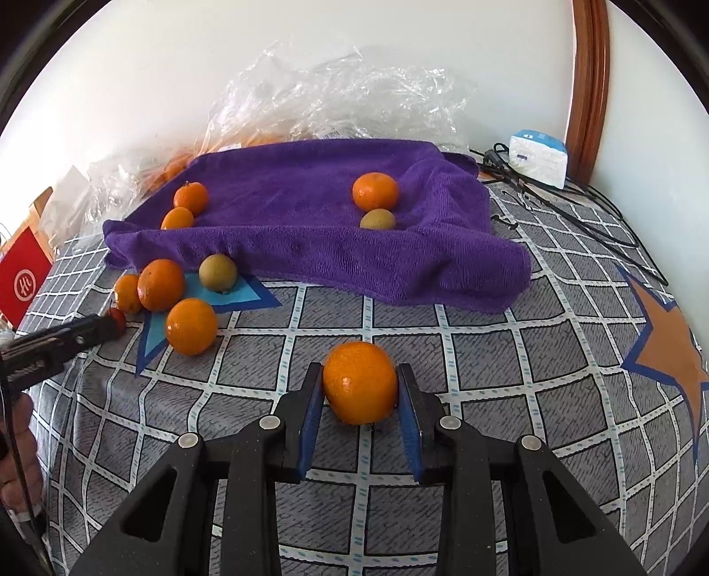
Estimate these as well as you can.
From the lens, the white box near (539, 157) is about 276 millimetres away.
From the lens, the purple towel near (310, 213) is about 228 millimetres away.
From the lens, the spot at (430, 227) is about 143 millimetres away.
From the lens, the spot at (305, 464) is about 68 millimetres away.
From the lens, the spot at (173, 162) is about 351 millimetres away.
